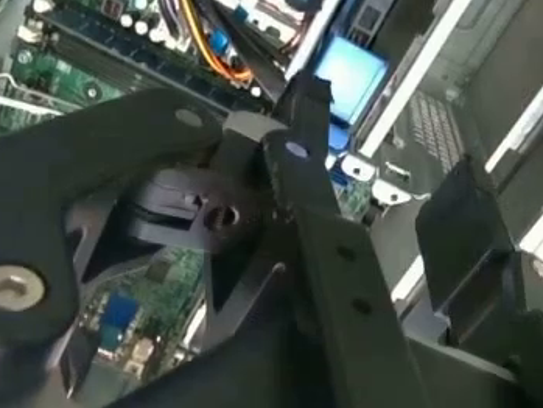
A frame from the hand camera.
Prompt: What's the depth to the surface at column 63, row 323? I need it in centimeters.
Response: That's 6.6 centimeters.

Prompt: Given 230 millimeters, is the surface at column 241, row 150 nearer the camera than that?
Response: yes

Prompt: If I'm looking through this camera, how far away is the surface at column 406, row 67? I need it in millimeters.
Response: About 216 millimeters.

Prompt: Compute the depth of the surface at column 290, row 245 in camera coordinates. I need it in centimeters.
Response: Roughly 8.9 centimeters.

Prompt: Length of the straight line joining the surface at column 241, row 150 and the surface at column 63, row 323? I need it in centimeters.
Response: approx 5.3 centimeters

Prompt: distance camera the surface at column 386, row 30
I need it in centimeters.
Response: Roughly 21.1 centimeters.

